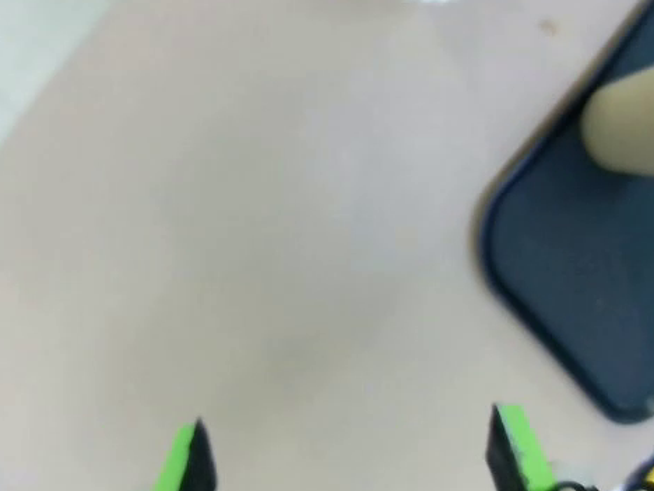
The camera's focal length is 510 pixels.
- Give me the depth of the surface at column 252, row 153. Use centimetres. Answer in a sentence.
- Seen from the camera, the surface at column 252, row 153 lies at a depth of 33.8 cm.
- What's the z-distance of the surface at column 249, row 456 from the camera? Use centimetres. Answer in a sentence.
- The surface at column 249, row 456 has a depth from the camera of 36.5 cm.
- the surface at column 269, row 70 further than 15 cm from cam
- yes
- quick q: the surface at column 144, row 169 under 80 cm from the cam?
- yes
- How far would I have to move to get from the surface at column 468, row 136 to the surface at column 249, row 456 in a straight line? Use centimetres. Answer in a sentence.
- As the crow flies, the surface at column 468, row 136 to the surface at column 249, row 456 is 28.7 cm.
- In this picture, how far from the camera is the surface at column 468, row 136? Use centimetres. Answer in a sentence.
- The surface at column 468, row 136 sits 34.5 cm from the camera.
